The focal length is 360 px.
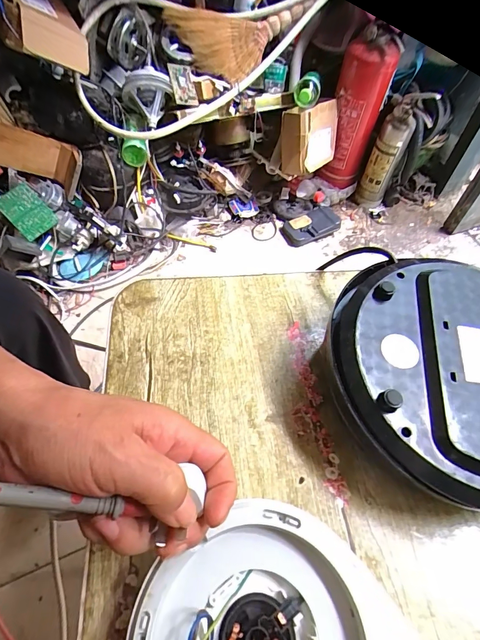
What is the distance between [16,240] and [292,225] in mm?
770

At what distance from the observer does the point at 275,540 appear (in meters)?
0.235

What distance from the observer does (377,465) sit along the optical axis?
295mm

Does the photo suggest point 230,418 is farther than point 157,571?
Yes

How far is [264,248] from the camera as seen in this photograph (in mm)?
1141

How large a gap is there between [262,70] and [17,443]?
1115 millimetres

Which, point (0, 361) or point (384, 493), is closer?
point (0, 361)

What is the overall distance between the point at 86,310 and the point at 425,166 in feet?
3.931

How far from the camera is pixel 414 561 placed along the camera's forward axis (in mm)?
260

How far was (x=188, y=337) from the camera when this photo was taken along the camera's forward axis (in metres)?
0.360

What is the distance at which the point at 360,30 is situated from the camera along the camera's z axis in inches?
39.09

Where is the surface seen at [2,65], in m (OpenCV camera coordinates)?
(-0.564, -0.604, 0.846)

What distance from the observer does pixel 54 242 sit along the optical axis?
0.963 m

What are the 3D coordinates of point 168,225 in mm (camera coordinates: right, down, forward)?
(-218, -289, 1088)

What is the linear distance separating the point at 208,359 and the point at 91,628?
0.682 feet

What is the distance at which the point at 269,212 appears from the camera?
118.0cm

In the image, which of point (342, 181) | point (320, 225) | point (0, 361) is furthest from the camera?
point (342, 181)

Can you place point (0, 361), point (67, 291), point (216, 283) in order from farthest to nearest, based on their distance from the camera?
point (67, 291) → point (216, 283) → point (0, 361)

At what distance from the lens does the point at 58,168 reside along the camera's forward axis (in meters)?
0.960

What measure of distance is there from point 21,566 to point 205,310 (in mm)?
612

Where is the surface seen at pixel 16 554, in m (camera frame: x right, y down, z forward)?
(-0.397, 0.415, 0.631)

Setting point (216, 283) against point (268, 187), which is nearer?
point (216, 283)

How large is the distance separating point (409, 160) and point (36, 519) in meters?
1.363
